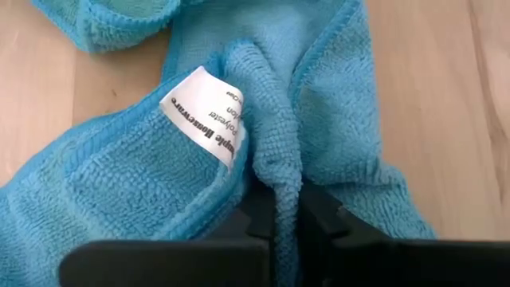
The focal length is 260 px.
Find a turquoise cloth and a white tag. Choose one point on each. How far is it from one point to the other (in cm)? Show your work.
Turquoise cloth: at (123, 182), depth ≈ 8.8 cm
White tag: at (201, 104), depth ≈ 9.2 cm
Offset in the image plane ≈ 3.8 cm
Depth offset = 9.2 − 8.8 = 0.4 cm
Distance = √(offset in the image plane² + depth offset²) = √(3.8² + 0.4²) = 3.8 cm
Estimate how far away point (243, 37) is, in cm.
10.8
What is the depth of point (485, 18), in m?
0.098
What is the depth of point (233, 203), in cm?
8.7
